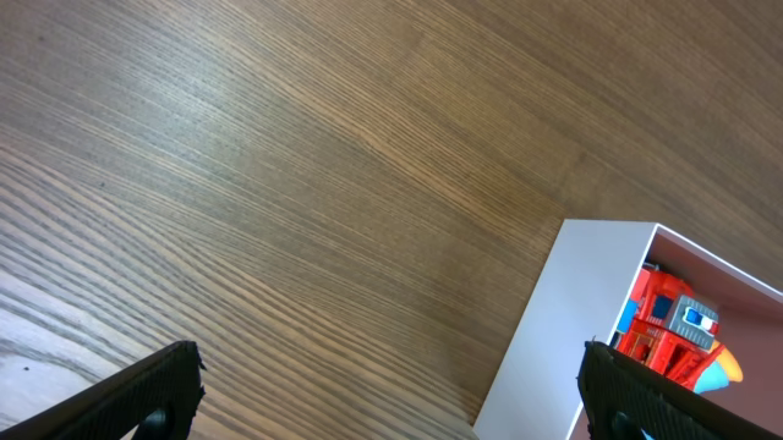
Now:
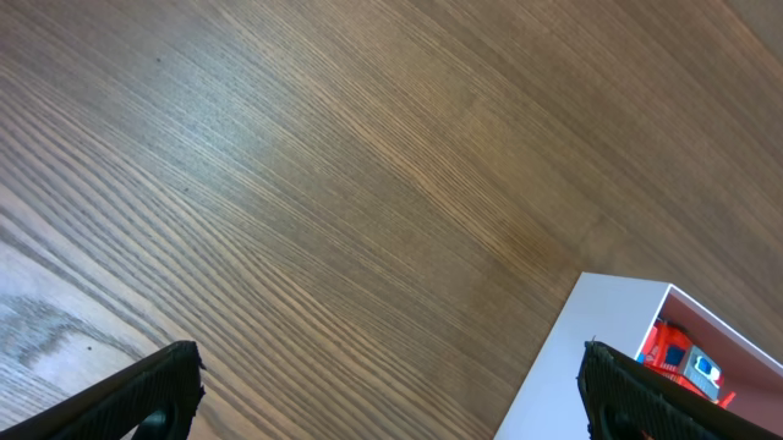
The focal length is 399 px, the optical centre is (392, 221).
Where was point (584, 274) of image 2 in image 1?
[566, 221]
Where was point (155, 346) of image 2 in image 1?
[99, 357]
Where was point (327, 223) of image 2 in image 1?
[268, 201]
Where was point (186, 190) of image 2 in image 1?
[102, 184]
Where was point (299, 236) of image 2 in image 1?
[238, 219]
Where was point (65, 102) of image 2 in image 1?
out of view
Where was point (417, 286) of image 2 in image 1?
[380, 257]
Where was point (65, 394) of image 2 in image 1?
[9, 418]
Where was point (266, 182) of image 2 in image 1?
[192, 165]
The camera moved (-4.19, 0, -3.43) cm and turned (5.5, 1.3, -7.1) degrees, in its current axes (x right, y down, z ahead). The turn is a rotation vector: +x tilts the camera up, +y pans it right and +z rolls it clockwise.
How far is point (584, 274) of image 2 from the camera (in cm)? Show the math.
Same point in image 1: (566, 221)
Lens distortion: small
Corrected for the turn = (566, 221) rotated by (-5.5, -1.3, 7.1) degrees = (553, 280)
Parallax in x = 553 - 584 = -31 px
Pixels from centre = 553 - 392 = 161 px
Depth = (focal length * move right - pixels from centre * move ahead) / parallax = (399 * (-4.19) - 161 * (-3.43)) / (-31) = (-1671.81 - (-552.23)) / (-31) = -1119.58 / (-31) = 36.1 cm
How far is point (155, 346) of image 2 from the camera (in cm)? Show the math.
Same point in image 1: (99, 357)
Lens distortion: small
Corrected for the turn = (99, 357) rotated by (-5.5, -1.3, 7.1) degrees = (56, 364)
Parallax in x = 56 - 155 = -99 px
Pixels from centre = 56 - 392 = -336 px
Depth = (focal length * move right - pixels from centre * move ahead) / parallax = (399 * (-4.19) - (-336) * (-3.43)) / (-99) = (-1671.81 - 1152.48) / (-99) = -2824.29 / (-99) = 28.5 cm
